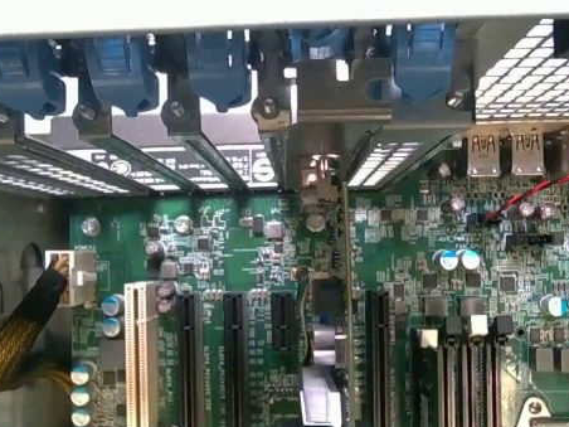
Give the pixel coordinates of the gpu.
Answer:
(326, 360)

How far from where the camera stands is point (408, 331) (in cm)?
21.4

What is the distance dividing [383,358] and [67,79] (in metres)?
0.160

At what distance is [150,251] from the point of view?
0.213m

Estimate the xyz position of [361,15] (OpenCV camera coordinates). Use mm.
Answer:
(11, -27, 70)

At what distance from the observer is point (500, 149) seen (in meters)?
0.210

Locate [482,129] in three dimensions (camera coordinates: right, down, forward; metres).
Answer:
(0.078, -0.033, 0.196)

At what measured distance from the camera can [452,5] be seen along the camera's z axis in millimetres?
69

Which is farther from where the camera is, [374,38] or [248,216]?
[248,216]

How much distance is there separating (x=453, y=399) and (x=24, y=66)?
197 mm

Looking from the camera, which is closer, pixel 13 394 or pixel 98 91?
pixel 98 91

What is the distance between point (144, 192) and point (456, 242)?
0.449 feet

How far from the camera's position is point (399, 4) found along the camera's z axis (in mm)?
69

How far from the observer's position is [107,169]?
0.164 m

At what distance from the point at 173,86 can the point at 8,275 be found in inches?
4.86

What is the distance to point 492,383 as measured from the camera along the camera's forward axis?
208 mm

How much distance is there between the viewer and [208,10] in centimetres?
7.0

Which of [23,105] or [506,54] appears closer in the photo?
[23,105]
